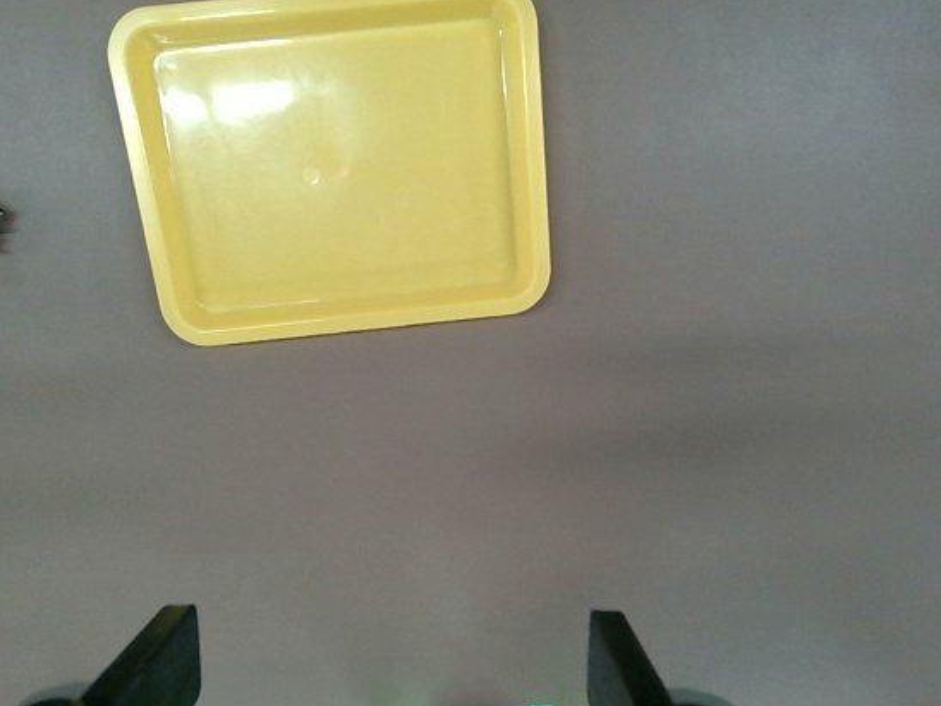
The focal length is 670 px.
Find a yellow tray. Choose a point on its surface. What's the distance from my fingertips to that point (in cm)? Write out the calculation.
Where the fingertips would meet: pixel (400, 622), depth ≈ 16.4 cm
Yellow tray: pixel (337, 155), depth ≈ 56.3 cm
Forward = object depth − fingertip depth = 56.3 − 16.4 = 39.9 cm
Right of the fingertips ≈ -8.0 cm
Down from the fingertips ≈ -25.1 cm
Distance = √(forward² + right² + down²) = √(39.9² + (-8.0)² + (-25.1)²) = 47.8 cm
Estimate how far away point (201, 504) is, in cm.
64.2
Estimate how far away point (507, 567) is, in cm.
67.3
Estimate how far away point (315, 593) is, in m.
0.672
